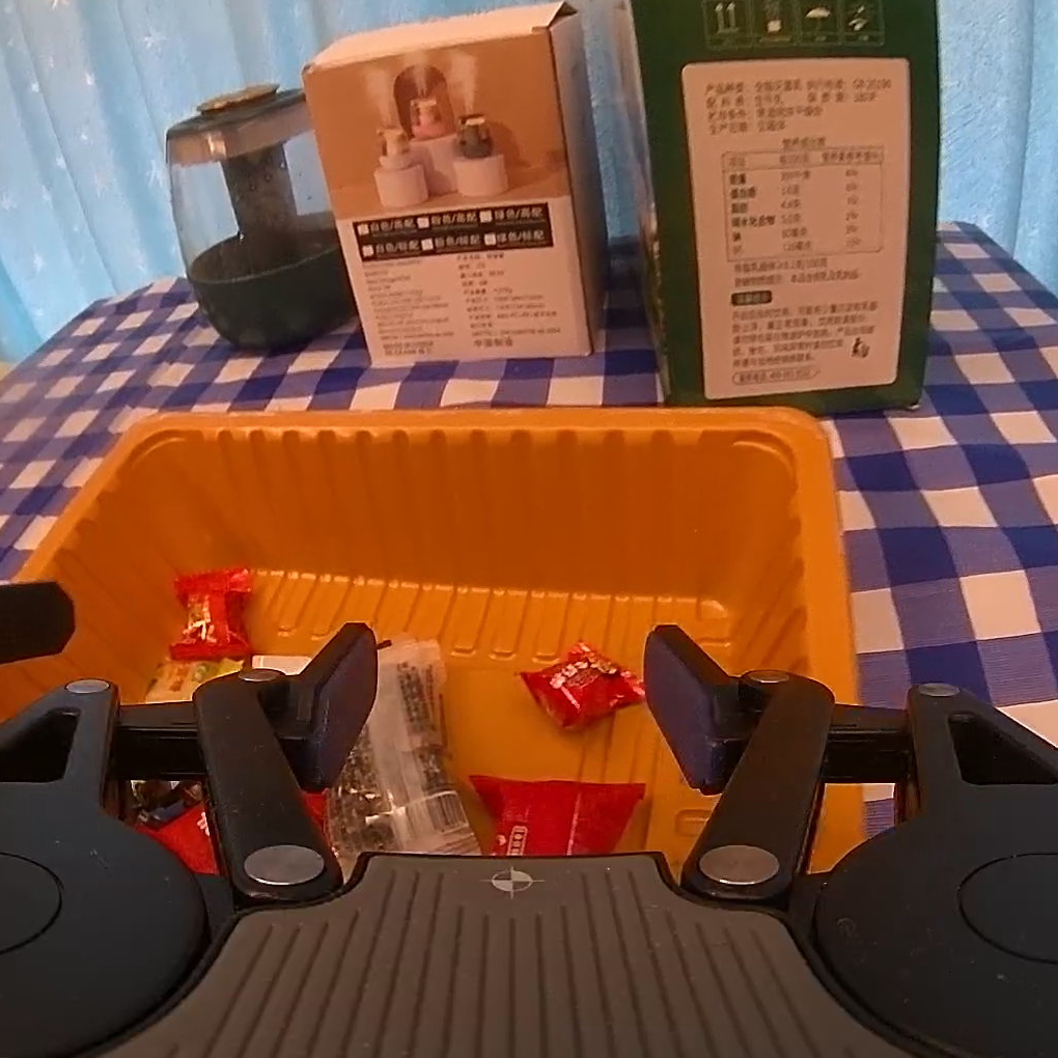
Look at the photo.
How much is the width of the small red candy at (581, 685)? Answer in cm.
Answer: 2.8 cm
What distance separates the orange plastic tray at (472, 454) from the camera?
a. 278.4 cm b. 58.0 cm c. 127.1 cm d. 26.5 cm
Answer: d
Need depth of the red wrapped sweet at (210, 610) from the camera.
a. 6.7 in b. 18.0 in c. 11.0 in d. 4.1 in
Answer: c
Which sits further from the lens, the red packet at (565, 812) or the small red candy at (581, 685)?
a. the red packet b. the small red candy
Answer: b
